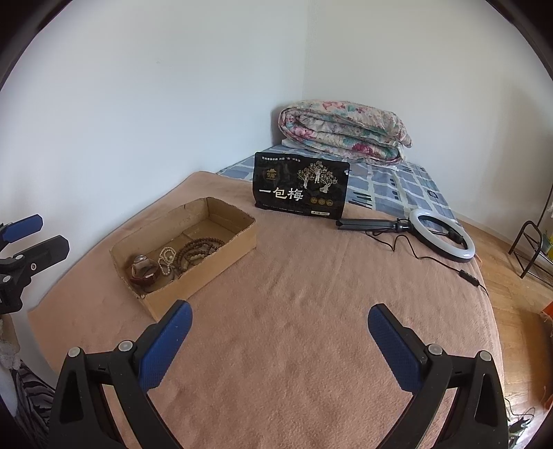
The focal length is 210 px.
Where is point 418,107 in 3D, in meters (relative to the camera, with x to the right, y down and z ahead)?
(1.002, -0.951, 1.051)

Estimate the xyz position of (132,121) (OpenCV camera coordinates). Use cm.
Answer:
(-38.8, -31.7, 40.1)

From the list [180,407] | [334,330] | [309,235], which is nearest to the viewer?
[180,407]

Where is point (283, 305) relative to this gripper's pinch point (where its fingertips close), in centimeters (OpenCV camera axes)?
(0.8, 6.7, 19.7)

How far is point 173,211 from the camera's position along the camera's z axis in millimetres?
420

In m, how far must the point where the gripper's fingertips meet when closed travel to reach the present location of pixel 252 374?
0.18

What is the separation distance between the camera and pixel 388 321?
0.277ft

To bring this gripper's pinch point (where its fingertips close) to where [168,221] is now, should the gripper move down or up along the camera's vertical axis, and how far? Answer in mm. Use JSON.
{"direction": "up", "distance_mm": 76}

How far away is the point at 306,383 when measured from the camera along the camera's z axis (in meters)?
0.23

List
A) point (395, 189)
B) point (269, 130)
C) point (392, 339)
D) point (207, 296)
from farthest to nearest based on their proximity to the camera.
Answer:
point (269, 130)
point (395, 189)
point (207, 296)
point (392, 339)

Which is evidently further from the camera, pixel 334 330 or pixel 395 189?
pixel 395 189

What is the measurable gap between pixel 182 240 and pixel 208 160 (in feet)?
1.49

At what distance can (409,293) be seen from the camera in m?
0.35

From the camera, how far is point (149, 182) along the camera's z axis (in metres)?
0.54

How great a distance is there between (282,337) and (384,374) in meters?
0.16

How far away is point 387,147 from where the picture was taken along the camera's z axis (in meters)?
0.96

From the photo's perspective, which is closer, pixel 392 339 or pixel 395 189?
pixel 392 339

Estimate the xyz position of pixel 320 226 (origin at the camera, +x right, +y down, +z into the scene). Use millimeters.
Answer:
(103, -34, 510)

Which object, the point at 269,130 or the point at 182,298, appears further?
the point at 269,130

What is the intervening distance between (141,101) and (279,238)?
53.4 centimetres

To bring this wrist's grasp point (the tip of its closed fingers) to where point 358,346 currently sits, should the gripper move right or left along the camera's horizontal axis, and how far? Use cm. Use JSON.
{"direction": "right", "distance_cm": 11.6}

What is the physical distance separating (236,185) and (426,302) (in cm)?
61.2

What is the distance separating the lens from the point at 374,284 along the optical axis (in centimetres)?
36.6

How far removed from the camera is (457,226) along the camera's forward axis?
53.5cm

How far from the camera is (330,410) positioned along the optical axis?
195 millimetres

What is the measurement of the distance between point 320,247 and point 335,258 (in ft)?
0.14

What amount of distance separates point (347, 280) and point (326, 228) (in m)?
0.16
